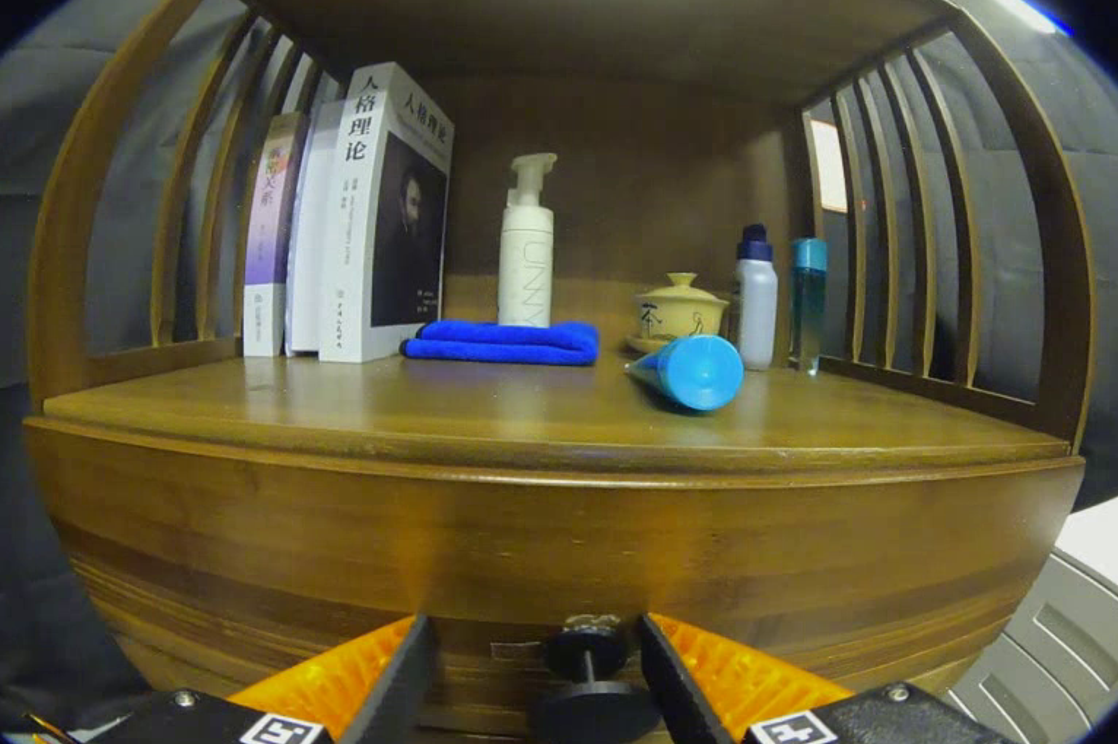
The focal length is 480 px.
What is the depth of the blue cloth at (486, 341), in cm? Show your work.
Real size ≈ 13.3 cm
Opposite edges: (408, 340), (599, 344)
Size in the image = sqrt((599 - 408)^2 + (344 - 340)^2) = 191 px
Distance = focal length * real size / size in the image = 480 * 13.3 / 191 = 33.4 cm
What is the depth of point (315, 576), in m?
0.135
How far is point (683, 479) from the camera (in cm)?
12.9
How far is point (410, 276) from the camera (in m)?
0.360
